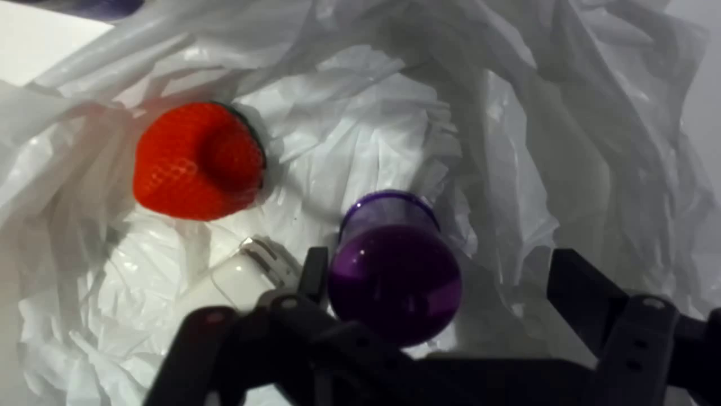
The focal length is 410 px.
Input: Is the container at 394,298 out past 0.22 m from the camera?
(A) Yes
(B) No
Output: (B)
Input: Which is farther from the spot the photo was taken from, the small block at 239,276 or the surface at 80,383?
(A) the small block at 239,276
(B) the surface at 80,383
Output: (B)
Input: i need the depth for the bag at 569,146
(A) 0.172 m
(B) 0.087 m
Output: (A)
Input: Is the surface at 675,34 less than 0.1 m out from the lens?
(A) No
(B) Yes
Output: (A)
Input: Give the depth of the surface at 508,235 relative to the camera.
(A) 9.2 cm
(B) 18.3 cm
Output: (B)
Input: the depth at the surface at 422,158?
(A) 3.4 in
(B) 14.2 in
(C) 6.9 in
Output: (C)
